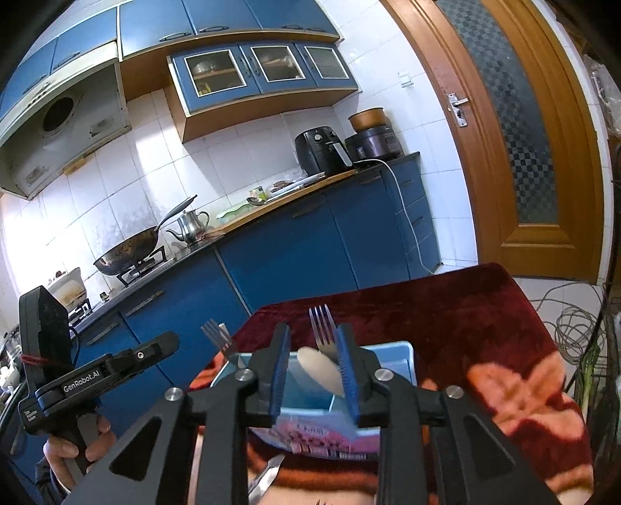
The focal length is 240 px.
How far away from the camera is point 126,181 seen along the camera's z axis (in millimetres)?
864

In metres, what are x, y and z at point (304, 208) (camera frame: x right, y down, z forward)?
(-0.027, -0.227, 0.858)

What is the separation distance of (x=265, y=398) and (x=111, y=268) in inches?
35.78

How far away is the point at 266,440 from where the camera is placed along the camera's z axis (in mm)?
224

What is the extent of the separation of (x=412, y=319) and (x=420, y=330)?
0.028 metres

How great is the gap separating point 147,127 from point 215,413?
1.412 meters

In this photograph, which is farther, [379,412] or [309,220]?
[309,220]

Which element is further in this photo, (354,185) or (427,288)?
(354,185)

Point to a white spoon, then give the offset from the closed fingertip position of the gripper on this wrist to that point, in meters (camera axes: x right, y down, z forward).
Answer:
[320,369], offset (0.006, 0.044, 0.051)

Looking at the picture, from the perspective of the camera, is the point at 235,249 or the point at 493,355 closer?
the point at 493,355

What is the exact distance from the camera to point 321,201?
2.941ft

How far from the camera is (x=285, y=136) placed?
4.276 ft

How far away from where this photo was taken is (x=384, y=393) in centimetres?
7.4

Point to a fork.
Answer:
(324, 326)

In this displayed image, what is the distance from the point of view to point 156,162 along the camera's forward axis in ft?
3.086

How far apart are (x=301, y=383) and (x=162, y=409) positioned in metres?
0.190

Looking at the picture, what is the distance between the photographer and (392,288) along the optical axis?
1.440ft

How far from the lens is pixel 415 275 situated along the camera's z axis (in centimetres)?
131.8

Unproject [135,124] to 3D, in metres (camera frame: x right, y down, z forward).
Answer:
(-0.933, -0.771, 0.824)
